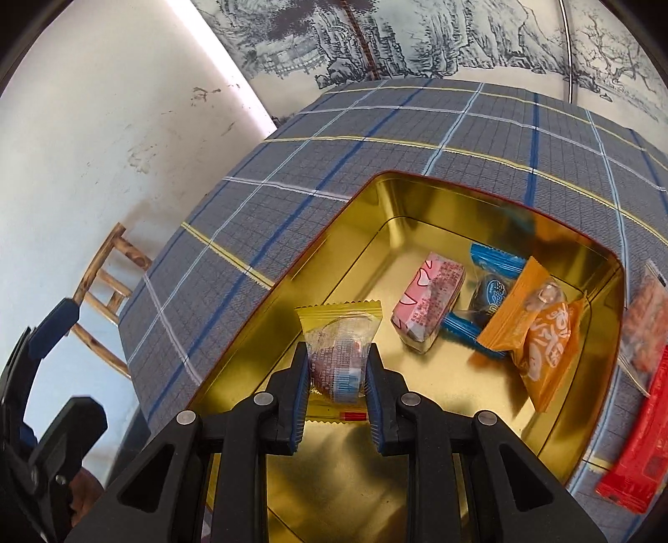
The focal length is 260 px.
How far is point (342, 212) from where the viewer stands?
162 millimetres

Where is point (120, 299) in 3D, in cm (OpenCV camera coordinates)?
(-65.8, 4.9, 58.3)

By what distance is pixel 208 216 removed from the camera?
0.34m

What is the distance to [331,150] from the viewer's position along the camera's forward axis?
308 mm

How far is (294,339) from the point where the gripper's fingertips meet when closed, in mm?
55

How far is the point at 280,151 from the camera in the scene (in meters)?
0.37

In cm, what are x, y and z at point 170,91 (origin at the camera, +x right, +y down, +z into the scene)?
(-57.5, -66.7, 56.4)

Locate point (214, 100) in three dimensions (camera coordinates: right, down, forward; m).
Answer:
(-0.453, -0.688, 0.707)

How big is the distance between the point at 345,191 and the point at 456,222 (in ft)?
0.41

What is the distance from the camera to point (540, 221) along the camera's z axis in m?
0.11

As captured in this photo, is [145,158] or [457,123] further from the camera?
[145,158]

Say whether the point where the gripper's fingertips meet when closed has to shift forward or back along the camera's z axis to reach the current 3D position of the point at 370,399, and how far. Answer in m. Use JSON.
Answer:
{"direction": "back", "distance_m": 0.041}

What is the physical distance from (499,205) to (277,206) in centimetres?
22.9

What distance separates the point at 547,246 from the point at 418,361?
0.355 feet

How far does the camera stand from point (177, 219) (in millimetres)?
816

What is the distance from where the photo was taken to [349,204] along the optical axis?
0.16m

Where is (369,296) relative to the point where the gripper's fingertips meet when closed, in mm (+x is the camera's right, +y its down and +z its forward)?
(23, -27, 49)

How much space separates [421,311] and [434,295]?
0.01m

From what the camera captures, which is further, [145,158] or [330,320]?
[145,158]

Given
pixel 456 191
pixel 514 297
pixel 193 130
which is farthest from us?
pixel 193 130

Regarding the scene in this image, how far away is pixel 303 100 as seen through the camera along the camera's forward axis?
69.6 centimetres

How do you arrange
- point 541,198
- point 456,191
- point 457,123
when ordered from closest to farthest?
1. point 456,191
2. point 541,198
3. point 457,123

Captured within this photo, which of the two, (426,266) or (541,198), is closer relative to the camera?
(426,266)

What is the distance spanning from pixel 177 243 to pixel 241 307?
22.3 cm

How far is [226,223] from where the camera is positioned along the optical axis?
0.31 meters

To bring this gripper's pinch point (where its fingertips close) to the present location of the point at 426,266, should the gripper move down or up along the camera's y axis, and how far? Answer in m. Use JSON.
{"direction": "up", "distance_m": 0.046}

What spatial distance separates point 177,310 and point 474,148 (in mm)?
377
